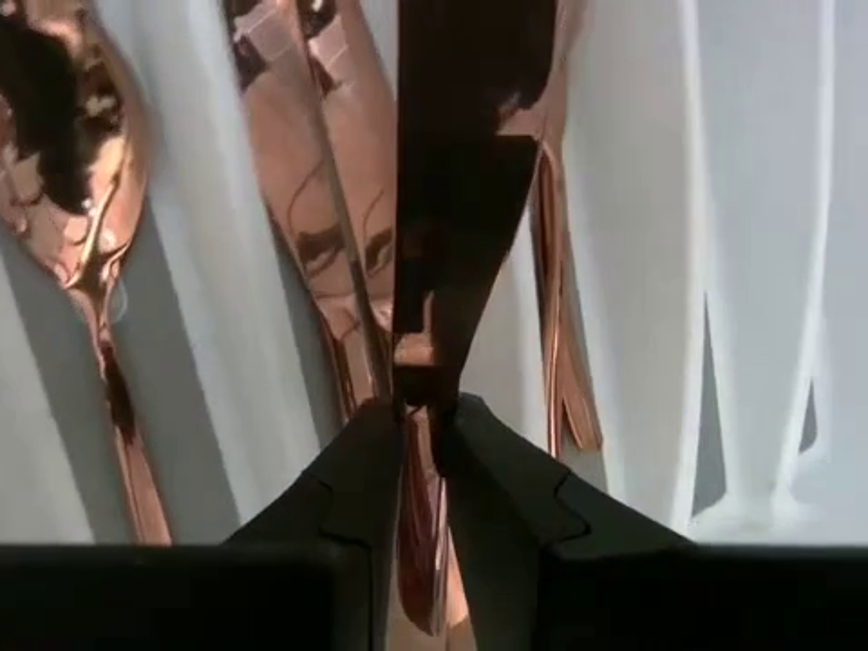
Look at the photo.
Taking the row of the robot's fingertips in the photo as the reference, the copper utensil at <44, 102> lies above it.
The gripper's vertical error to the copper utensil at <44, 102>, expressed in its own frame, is 58 millimetres up.
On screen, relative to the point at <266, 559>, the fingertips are higher.
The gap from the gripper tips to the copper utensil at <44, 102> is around 91 millimetres.
